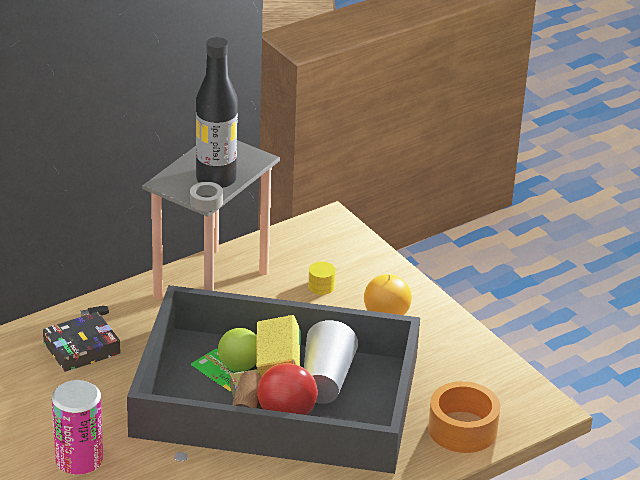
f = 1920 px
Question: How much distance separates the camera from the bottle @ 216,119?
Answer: 276 cm

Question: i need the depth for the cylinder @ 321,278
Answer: 296 cm

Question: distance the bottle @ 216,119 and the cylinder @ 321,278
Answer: 34 cm

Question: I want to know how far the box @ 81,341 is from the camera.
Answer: 282 cm

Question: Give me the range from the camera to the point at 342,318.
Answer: 283 cm

